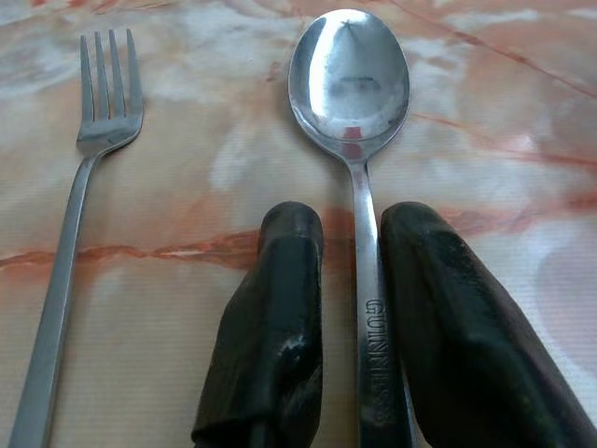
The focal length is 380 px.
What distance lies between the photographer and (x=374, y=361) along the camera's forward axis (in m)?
0.08

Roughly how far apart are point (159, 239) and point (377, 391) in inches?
2.60

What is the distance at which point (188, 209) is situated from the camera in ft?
0.38

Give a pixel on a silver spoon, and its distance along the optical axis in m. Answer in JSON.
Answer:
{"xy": [348, 78], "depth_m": 0.129}

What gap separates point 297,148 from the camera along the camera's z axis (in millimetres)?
128

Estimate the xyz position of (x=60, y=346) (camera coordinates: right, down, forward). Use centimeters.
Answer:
(-5.9, 3.2, 9.3)

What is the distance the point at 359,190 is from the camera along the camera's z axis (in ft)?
0.35

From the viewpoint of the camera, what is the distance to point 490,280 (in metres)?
0.07

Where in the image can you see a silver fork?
[94, 130]

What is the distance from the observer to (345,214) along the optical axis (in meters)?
0.11

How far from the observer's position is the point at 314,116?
0.412ft

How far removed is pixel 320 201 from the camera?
4.52 inches

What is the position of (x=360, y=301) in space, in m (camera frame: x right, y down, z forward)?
(0.015, 0.019, 0.088)
